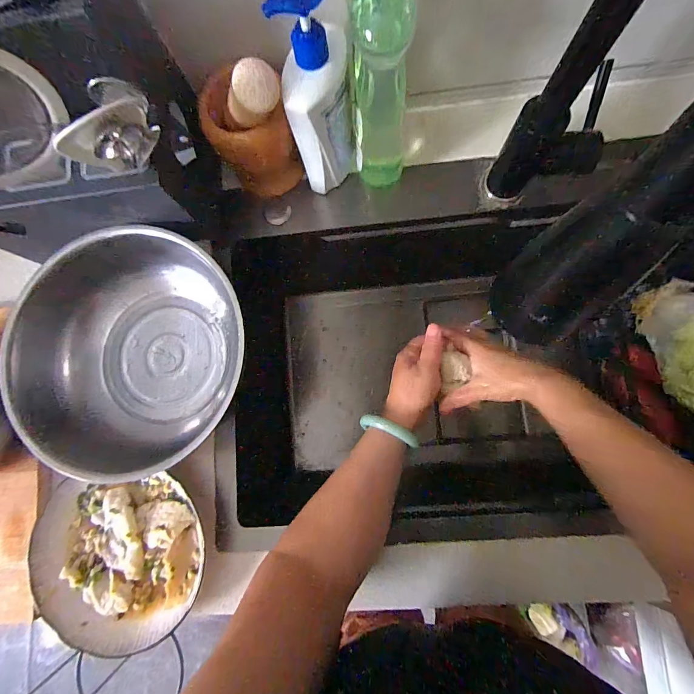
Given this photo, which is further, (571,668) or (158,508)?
(158,508)

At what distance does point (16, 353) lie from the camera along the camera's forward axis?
362 mm

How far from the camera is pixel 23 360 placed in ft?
1.199

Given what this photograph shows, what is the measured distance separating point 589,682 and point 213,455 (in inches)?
15.72

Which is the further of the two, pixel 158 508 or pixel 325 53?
pixel 158 508

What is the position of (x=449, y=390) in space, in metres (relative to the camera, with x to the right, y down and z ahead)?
(0.119, 0.051, 0.402)

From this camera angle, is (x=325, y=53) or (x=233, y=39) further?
(x=233, y=39)

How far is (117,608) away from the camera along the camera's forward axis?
368 mm

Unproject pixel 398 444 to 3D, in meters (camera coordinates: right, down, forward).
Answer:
(0.057, 0.108, 0.382)

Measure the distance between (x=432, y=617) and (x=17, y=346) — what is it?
0.512 metres

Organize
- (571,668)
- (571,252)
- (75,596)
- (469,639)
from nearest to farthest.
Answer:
(571,668) < (469,639) < (75,596) < (571,252)

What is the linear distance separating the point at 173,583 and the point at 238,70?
49.1cm

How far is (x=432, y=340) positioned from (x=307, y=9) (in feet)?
1.035

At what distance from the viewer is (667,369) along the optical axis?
16.39 inches

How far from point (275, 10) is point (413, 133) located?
0.215 metres

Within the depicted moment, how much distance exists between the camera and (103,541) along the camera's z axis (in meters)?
0.383

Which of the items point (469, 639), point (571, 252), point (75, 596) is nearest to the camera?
point (469, 639)

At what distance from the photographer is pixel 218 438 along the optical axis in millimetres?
410

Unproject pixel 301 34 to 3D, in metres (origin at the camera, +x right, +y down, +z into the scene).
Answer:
(-0.038, -0.258, 0.285)

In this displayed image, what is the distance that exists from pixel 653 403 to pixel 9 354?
0.752 metres

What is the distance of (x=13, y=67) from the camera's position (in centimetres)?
24.8

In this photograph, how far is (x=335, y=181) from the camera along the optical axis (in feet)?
1.360

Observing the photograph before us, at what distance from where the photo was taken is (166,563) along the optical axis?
365mm
